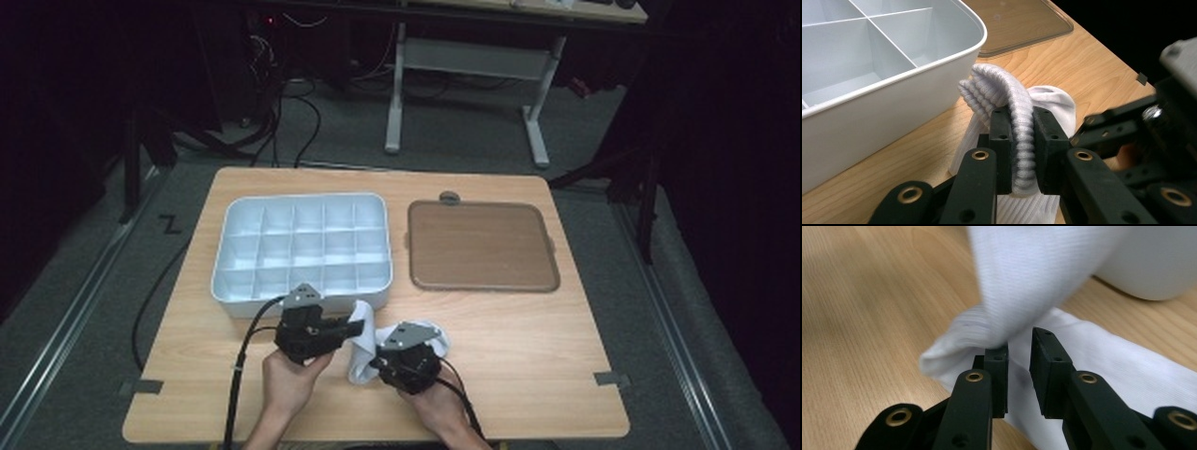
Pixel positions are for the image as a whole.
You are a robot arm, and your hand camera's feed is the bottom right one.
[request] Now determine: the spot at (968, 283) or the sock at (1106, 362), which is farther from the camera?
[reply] That would be the spot at (968, 283).
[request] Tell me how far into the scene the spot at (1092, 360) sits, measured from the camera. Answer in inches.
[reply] Around 4.6 inches.
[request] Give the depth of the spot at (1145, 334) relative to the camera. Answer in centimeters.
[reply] Somewhere near 13.6 centimeters.
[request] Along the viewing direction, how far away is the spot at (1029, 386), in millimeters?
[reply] About 99 millimeters.
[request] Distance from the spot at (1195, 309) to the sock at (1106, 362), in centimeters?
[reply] About 8.5 centimeters apart.
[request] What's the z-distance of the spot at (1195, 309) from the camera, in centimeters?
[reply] Depth: 14.3 centimeters.
